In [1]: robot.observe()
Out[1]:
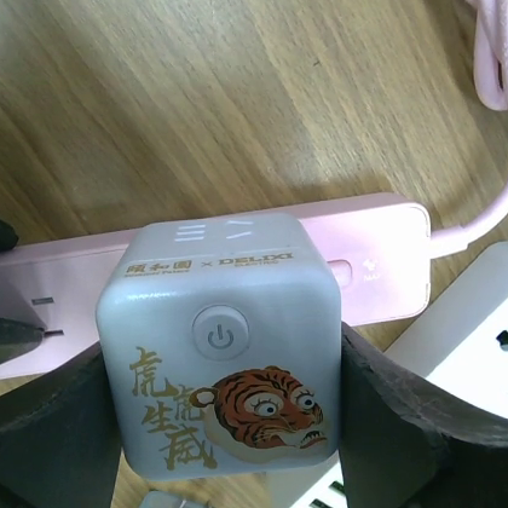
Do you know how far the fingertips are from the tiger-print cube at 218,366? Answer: About 4.0 centimeters
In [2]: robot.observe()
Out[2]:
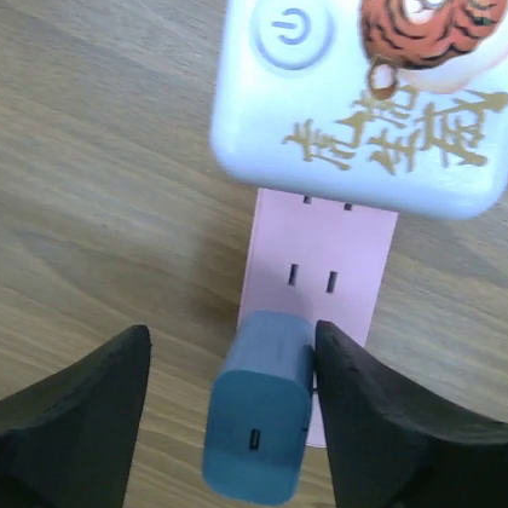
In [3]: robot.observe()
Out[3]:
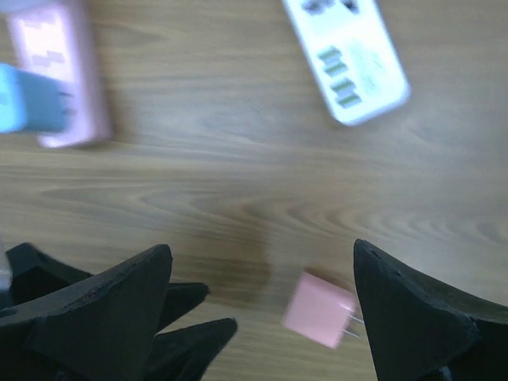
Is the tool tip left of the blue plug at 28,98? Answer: No
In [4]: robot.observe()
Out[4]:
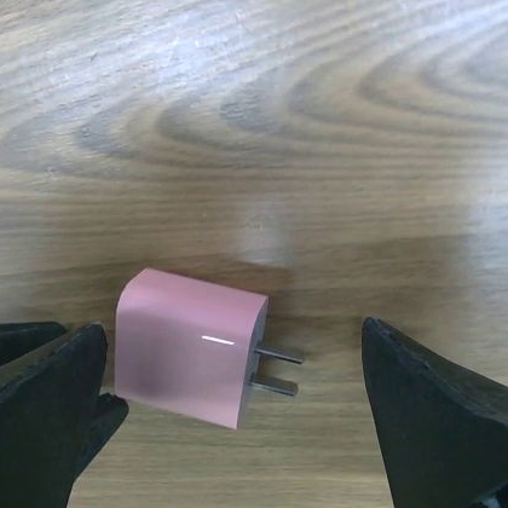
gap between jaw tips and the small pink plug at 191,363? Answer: About 1.5 centimeters
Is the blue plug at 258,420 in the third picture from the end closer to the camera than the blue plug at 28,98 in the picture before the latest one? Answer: Yes
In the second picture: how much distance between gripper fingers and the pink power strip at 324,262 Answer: About 3.7 centimeters
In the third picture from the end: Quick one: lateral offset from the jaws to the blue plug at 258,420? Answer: Right by 0.8 centimeters
